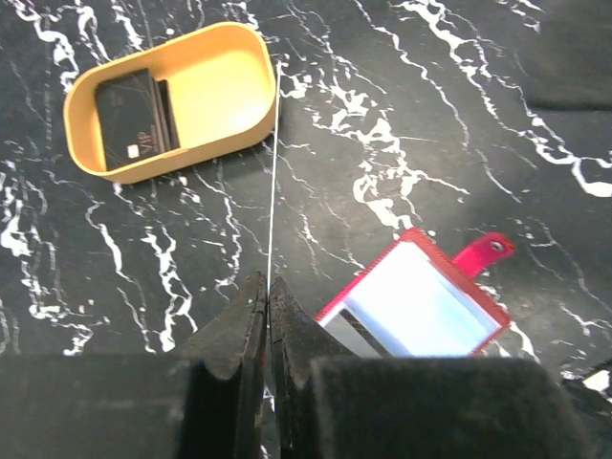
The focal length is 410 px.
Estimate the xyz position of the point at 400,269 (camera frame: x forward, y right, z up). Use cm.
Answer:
(33.3, 7.4, -3.1)

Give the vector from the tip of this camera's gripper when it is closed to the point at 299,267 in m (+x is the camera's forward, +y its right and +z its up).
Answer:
(0.205, 0.008, -0.013)

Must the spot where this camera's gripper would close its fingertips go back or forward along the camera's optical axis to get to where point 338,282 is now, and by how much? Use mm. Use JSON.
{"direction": "forward", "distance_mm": 199}

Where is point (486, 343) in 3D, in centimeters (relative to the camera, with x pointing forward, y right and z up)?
(32.2, 13.6, -8.7)

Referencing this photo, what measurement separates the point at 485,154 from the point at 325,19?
18.6 centimetres

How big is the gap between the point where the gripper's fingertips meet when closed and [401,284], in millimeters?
204

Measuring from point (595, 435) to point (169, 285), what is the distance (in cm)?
35.0

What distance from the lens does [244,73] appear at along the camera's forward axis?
37.5cm

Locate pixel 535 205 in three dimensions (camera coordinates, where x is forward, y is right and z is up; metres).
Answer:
(0.338, 0.180, 0.019)

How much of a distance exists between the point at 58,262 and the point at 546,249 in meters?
0.43

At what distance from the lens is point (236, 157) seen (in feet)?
1.22

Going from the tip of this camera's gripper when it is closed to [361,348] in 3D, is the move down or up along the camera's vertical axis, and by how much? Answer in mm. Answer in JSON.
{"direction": "down", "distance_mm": 74}

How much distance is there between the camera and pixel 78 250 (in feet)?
1.25

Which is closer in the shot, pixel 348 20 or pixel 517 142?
pixel 517 142

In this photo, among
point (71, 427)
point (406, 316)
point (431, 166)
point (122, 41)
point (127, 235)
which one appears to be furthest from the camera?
point (122, 41)

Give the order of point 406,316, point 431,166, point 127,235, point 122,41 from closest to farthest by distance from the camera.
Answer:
point 406,316, point 431,166, point 127,235, point 122,41

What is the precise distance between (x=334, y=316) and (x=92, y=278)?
22.8 cm

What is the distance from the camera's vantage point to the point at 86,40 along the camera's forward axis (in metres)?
0.41

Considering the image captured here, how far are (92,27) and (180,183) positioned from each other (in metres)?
0.20

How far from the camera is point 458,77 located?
0.36 m

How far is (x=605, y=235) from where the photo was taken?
1.081 ft

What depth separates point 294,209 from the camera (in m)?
0.36

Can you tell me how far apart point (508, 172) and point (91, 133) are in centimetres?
36.4

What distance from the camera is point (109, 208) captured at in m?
0.38

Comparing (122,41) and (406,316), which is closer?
(406,316)

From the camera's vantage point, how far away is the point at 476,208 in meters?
0.34
